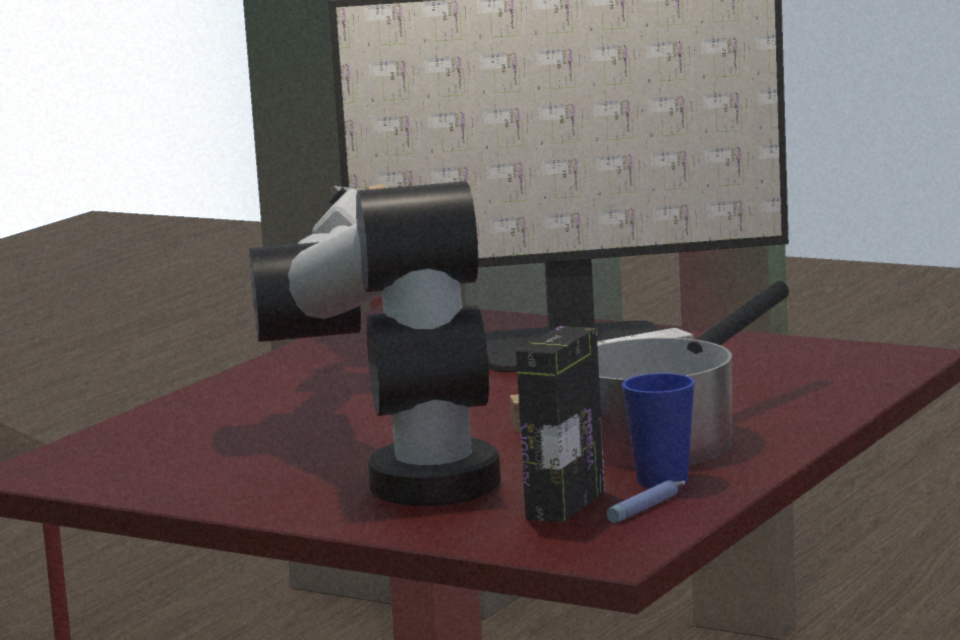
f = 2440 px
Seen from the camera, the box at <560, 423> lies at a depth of 2.33 metres.
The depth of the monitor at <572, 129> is 2.92 metres.
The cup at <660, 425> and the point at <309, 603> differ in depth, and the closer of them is the cup at <660, 425>.
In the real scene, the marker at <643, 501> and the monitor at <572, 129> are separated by 0.69 metres, point to point.
